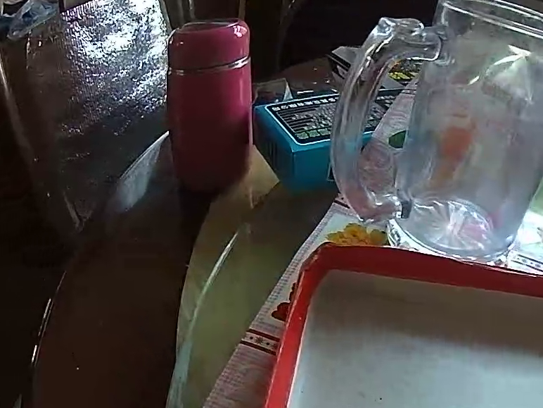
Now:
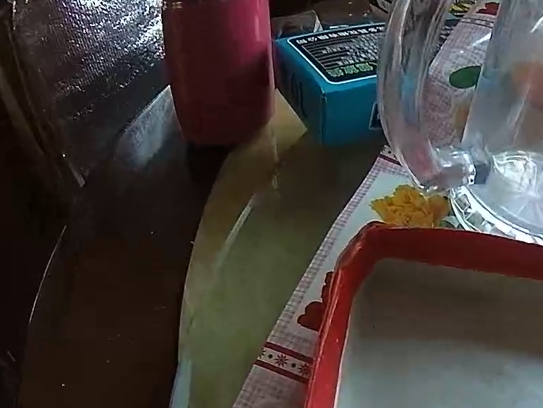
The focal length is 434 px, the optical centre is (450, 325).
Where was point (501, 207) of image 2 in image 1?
[424, 236]
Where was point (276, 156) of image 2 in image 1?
[251, 203]
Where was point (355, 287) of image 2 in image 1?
[311, 292]
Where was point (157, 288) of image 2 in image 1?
[159, 298]
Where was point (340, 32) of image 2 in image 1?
[306, 102]
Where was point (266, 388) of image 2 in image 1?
[248, 358]
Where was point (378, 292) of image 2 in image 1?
[330, 293]
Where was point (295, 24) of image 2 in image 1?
[270, 90]
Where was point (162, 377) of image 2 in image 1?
[163, 362]
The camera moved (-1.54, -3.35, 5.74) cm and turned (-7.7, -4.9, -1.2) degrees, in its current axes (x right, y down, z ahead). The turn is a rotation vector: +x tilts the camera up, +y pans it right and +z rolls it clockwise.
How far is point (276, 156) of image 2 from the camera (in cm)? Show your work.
Match in image 1: (251, 203)
Lens distortion: too large to triangulate
Estimated depth ~ 23.5 cm
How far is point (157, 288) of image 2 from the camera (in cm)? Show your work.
Match in image 1: (159, 298)
Lens distortion: too large to triangulate
Estimated depth ~ 18.1 cm
